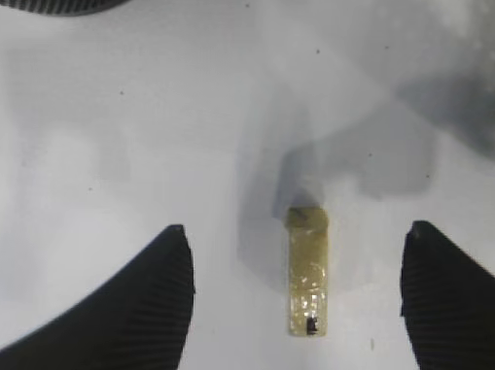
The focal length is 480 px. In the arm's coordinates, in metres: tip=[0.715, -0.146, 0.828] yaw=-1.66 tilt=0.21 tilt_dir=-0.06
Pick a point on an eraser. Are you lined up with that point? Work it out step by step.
Eraser: pixel (308, 272)
Where the gripper would land: (293, 201)
Offset right in the image ≈ 0.004 m
Offset up in the image ≈ -0.016 m
Image right, in the arm's axes = (cos(yaw), sin(yaw)) = (cos(-1.66), sin(-1.66)) = (-0.089, -0.996)
Image up, in the arm's axes = (-sin(yaw), cos(yaw)) = (0.996, -0.089)
Move = offset right × image right + offset up × image up = 0.004 × (-0.089, -0.996) + (-0.016) × (0.996, -0.089) = (-0.016, -0.003) m
New position = tip + move = (0.715, -0.146) + (-0.016, -0.003) = (0.699, -0.149) m
Length of the move = √((-0.016)² + (-0.003)²) = 0.016 m
Lined up (within 0.02 m)? 0.016 < 0.02, so yes
